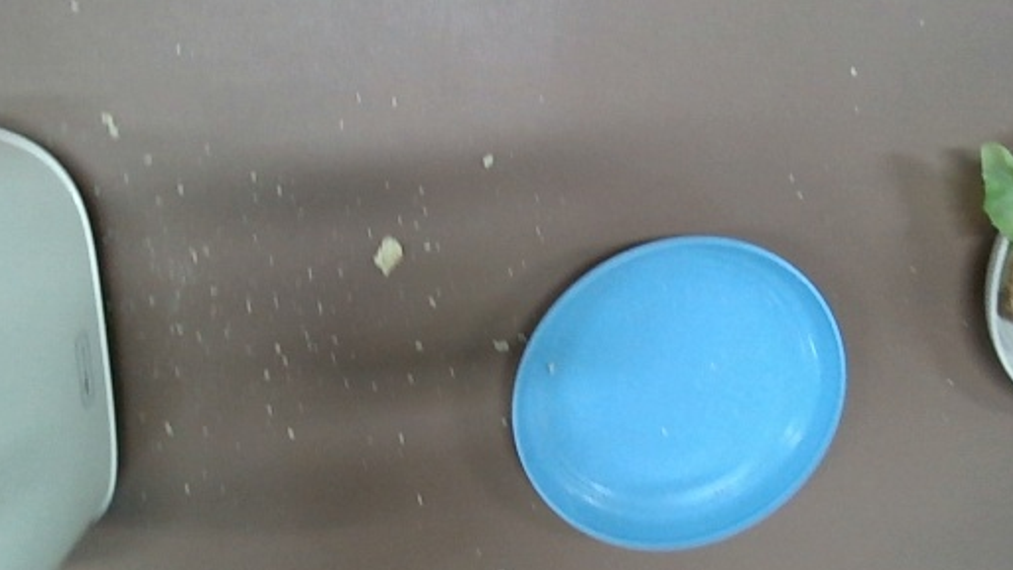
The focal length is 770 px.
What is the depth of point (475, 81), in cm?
39.9
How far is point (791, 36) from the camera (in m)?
0.407
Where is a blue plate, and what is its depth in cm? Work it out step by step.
Pixel: (678, 403)
Opposite edges: (515, 393), (844, 393)
Size in pixels = 844 − 515 = 329 px
Actual size ≈ 19.8 cm
Depth = focal length × actual size / size in pixels = 770 × 19.8 / 329 = 46.3 cm
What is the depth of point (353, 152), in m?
0.405
